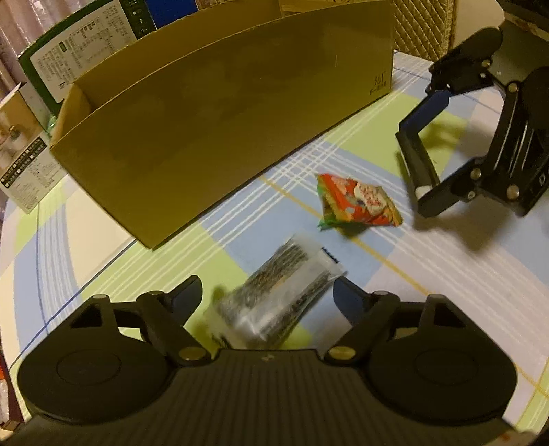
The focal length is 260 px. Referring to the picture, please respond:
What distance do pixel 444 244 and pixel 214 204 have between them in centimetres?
19.7

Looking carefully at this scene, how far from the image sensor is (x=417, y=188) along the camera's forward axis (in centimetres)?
15.2

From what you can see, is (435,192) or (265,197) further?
(265,197)

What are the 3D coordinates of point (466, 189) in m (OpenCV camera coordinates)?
(0.112, -0.016, 0.113)

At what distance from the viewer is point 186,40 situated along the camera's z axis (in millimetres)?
279

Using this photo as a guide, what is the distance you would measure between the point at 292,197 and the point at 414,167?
10.3 cm

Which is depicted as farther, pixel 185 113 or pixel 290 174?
pixel 290 174

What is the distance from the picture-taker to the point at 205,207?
22.1cm

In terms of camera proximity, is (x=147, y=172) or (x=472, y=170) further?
(x=147, y=172)

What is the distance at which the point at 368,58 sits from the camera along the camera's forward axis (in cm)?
21.4

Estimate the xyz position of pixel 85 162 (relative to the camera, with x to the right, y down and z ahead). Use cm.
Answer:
(-11.4, -3.5, 12.8)

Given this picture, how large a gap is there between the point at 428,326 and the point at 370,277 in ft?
0.326

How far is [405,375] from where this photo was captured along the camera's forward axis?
0.047 metres

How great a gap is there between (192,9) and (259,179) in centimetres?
35.3

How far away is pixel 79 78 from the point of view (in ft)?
0.728

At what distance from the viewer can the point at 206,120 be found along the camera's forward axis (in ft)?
0.541

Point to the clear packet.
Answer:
(274, 303)

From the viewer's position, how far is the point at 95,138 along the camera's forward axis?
12.3 cm
